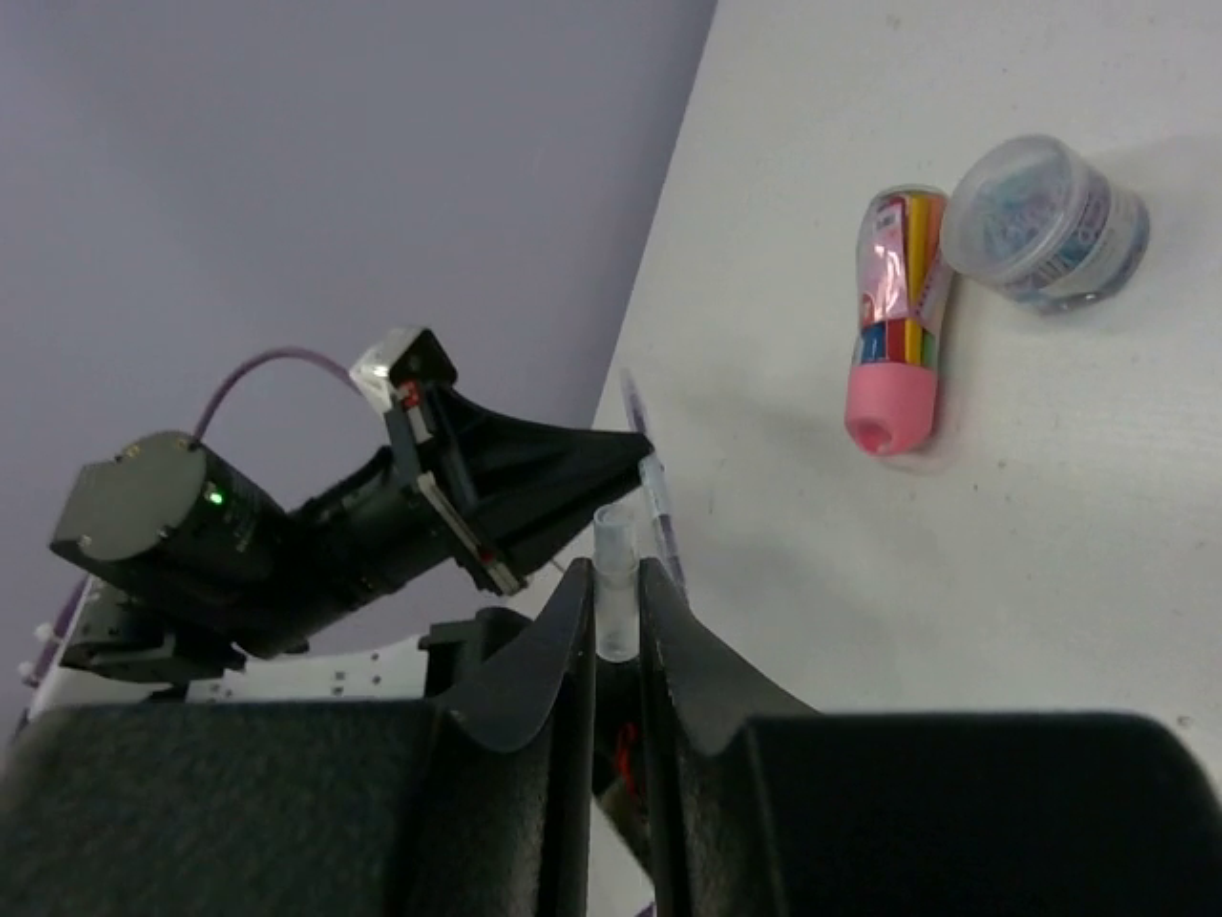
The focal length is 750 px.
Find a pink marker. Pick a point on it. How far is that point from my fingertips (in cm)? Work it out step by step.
Where the fingertips would meet: at (619, 560), depth ~ 14.9 cm
Pink marker: at (905, 277), depth ~ 36.4 cm
Forward = object depth - fingertip depth = 36.4 - 14.9 = 21.5 cm
Right of the fingertips ~ 13.7 cm
Down from the fingertips ~ -11.1 cm
Total distance = sqrt(forward**2 + right**2 + down**2) = sqrt(21.5**2 + 13.7**2 + (-11.1)**2) = 27.8 cm
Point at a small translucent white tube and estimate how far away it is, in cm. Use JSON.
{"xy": [617, 610], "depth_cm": 14.7}
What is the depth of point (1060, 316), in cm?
32.5
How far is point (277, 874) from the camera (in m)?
0.030
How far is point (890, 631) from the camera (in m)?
0.366
